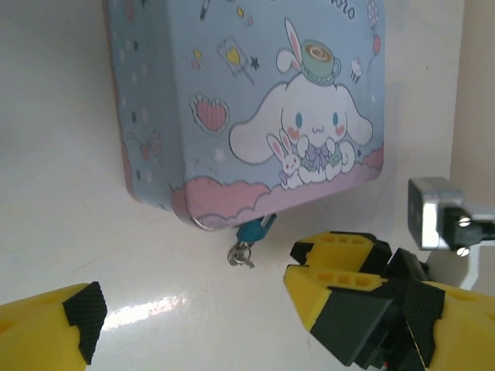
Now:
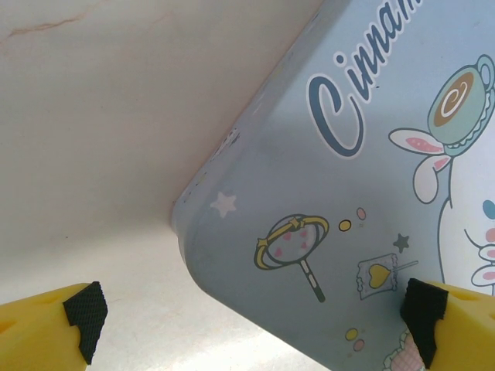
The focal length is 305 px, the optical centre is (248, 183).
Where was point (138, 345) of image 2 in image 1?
[108, 219]
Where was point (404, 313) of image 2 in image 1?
on the gripper
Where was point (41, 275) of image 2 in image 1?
[39, 147]
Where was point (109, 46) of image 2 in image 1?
out of view
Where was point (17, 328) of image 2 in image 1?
on the gripper
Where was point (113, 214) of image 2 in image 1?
[103, 113]
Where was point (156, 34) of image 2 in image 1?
out of view
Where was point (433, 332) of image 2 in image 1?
on the gripper
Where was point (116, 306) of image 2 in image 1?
[95, 185]
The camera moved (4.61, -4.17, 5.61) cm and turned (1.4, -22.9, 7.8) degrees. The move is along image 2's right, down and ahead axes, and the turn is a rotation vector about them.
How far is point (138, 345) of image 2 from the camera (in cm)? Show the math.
Match in image 1: (108, 219)
Lens distortion: small
Corrected for the turn = (108, 219) rotated by (-1.4, 22.9, -7.8) degrees = (244, 232)
Disparity in y = 232 - 345 = -113 px
Pixels from centre = 232 - 183 = 49 px
Depth = (focal length × move down - pixels from centre × move ahead) / disparity = (305 × (-4.17) - 49 × 5.61) / (-113) = (-1271.85 - 274.89) / (-113) = -1546.74 / (-113) = 13.7 cm
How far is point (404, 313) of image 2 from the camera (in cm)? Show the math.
Match in image 1: it moves with the camera, so can't triangulate
Estimated depth ≈ 9.4 cm
